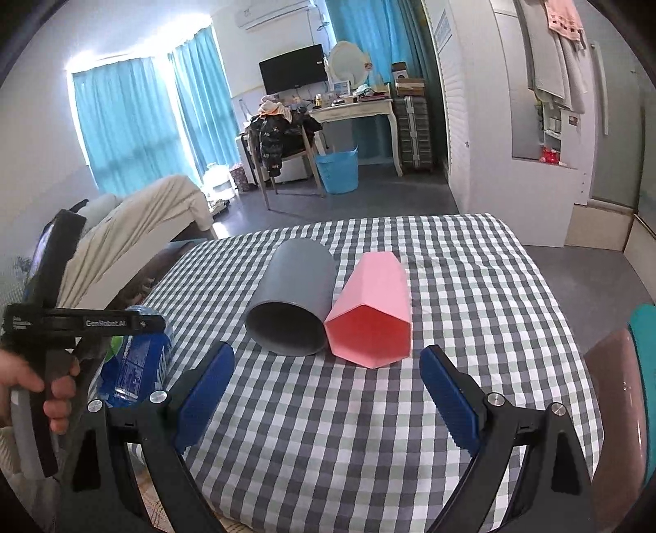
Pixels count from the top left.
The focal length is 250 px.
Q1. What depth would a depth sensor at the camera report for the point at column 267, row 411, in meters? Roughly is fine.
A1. 0.18 metres.

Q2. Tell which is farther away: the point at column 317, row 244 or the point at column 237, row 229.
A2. The point at column 237, row 229.

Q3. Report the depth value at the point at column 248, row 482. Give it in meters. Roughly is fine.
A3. 0.13 metres.

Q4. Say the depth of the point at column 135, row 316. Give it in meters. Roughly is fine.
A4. 0.16 metres.

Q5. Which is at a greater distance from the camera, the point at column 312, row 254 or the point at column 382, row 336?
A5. The point at column 312, row 254.

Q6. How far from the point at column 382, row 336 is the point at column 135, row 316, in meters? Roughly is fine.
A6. 0.19 metres.

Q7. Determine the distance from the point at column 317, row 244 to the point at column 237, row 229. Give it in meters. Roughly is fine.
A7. 1.78 metres.

